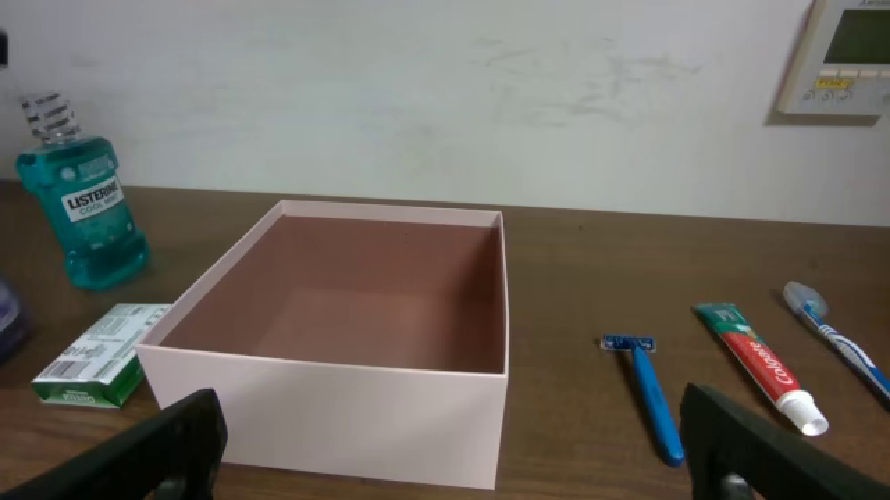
Q1. Where is the green mouthwash bottle at pixel <66, 168> left-right relative to the gripper fingers, and how far?
a. right by 32.6 centimetres b. left by 32.6 centimetres
A1. b.

Q2. Horizontally speaking, is the toothpaste tube at pixel <721, 317> right of the tool tip?
a. No b. Yes
A2. b.

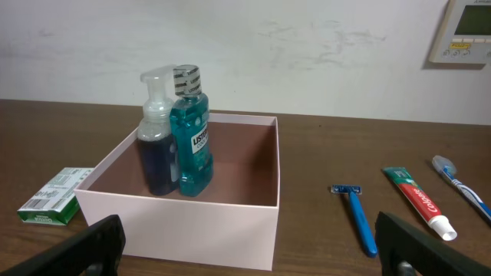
Q3. Where is the blue mouthwash bottle at pixel <189, 108> left-right relative to the gripper fingers, and how far?
a. right by 6.6 centimetres b. left by 6.6 centimetres
A3. b.

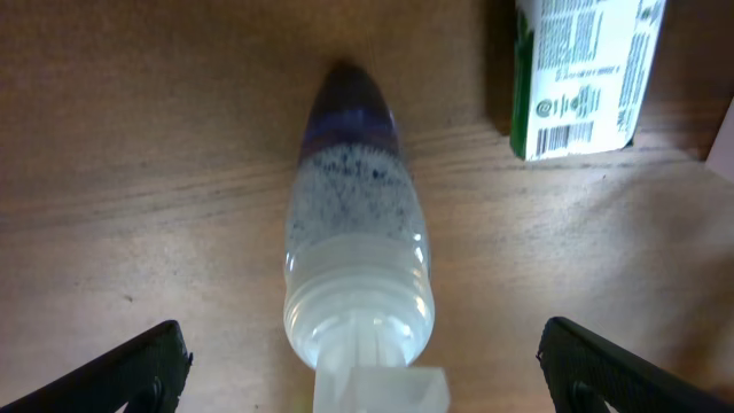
Q4. Where is the soap box at pixel <587, 39> left-right relative to the gripper fingers, and how far?
a. right by 9.3 centimetres b. left by 9.3 centimetres
A4. a.

